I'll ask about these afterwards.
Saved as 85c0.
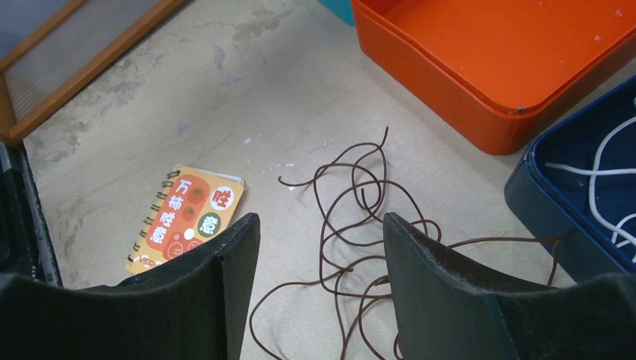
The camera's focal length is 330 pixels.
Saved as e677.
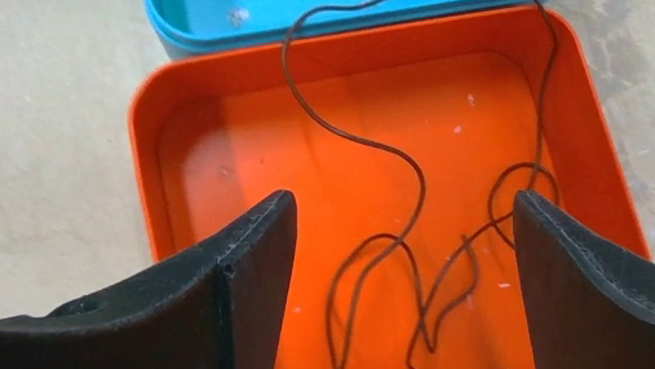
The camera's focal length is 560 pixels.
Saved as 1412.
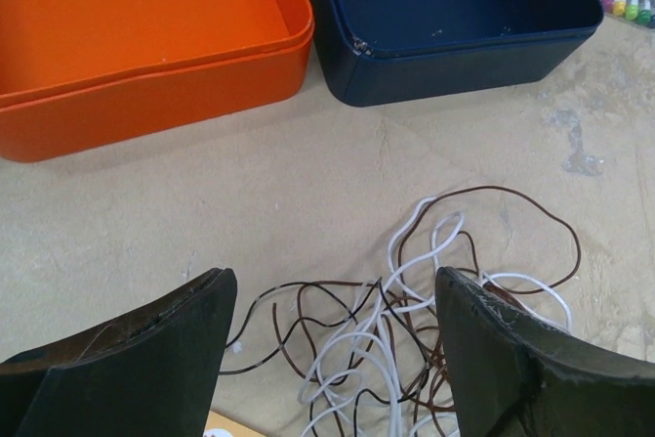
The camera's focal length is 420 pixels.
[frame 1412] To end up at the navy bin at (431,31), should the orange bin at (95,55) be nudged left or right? Right
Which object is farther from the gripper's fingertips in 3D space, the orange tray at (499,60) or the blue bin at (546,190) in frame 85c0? The orange tray
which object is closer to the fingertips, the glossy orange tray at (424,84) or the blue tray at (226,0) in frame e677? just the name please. The glossy orange tray
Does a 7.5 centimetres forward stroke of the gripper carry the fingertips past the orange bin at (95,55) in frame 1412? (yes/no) No
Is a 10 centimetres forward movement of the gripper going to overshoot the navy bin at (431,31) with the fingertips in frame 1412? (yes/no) No
